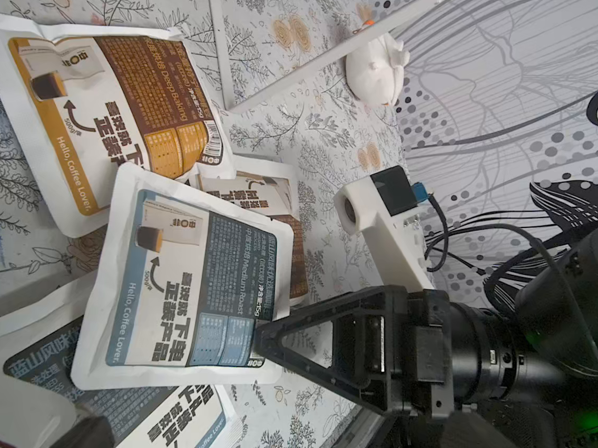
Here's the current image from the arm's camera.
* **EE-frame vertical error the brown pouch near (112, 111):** up: 0.056 m
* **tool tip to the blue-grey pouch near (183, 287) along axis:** 0.092 m
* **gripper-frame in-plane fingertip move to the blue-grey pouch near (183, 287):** left: 0.047 m, down: 0.023 m
